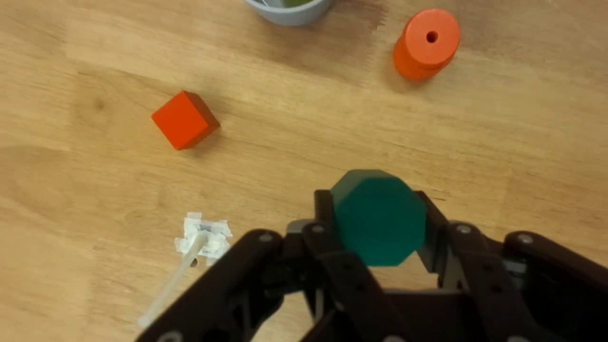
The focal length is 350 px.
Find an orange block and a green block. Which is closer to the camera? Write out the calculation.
Orange block: pixel (186, 122), depth ≈ 25.8 cm
Green block: pixel (378, 207), depth ≈ 14.0 cm
Depths: 14.0 < 25.8
Answer: green block
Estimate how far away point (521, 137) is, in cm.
27.3
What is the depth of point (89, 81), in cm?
28.7
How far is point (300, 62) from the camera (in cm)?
27.5
